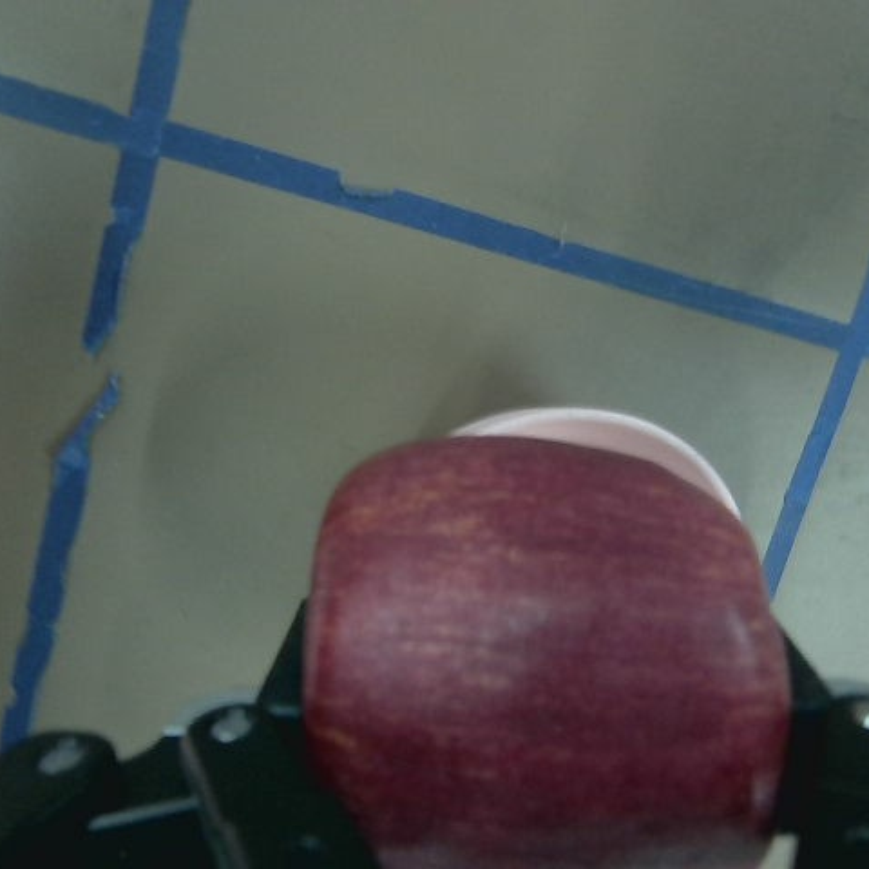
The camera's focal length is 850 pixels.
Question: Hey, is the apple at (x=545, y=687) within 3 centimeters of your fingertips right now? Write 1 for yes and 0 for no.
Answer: 0

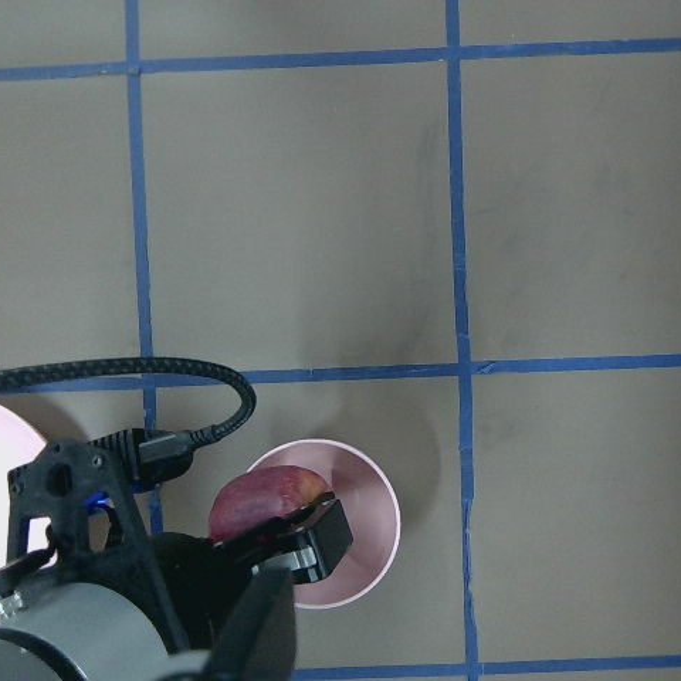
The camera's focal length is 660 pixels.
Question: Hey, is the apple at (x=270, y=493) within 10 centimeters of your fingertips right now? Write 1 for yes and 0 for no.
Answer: 0

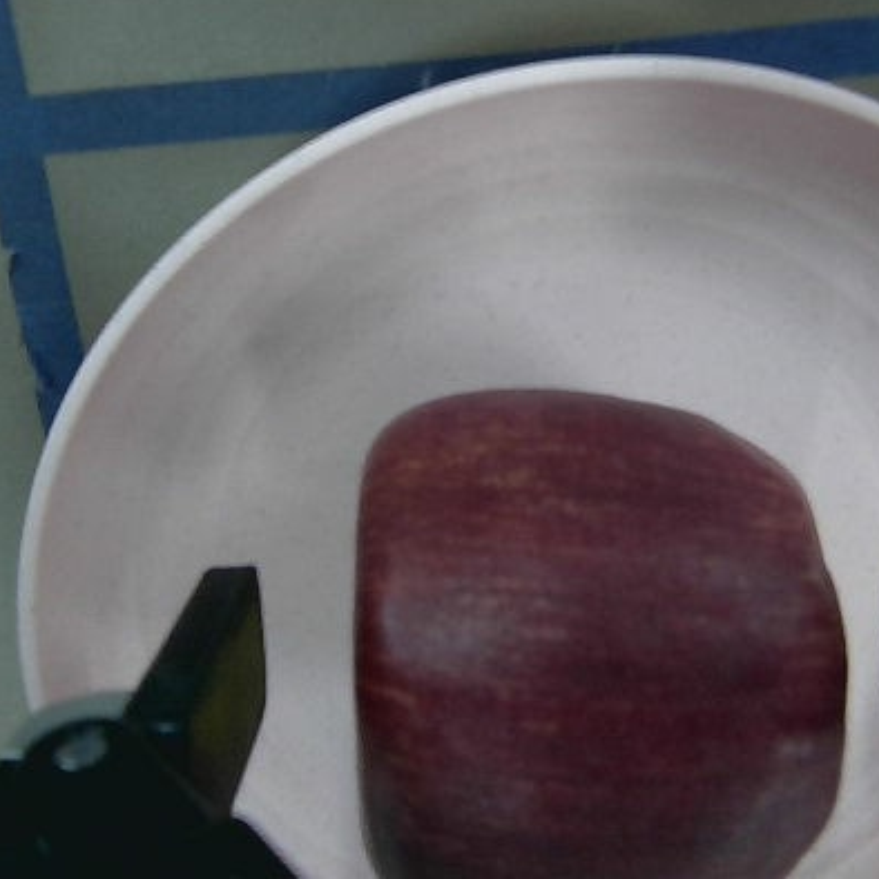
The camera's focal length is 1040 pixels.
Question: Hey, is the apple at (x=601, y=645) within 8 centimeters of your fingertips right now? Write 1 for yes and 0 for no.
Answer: 1

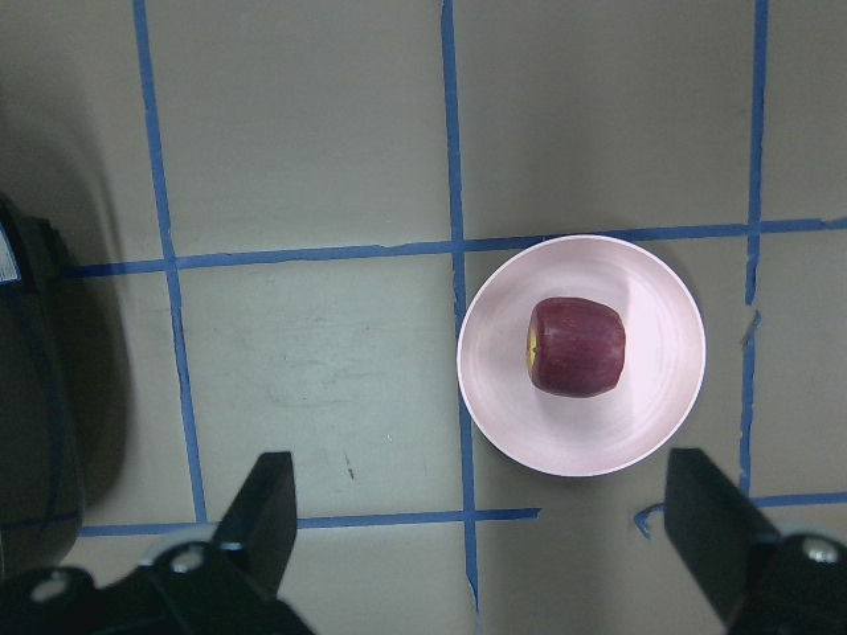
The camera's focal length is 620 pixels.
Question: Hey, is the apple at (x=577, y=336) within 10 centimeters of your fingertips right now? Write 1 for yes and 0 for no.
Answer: 0

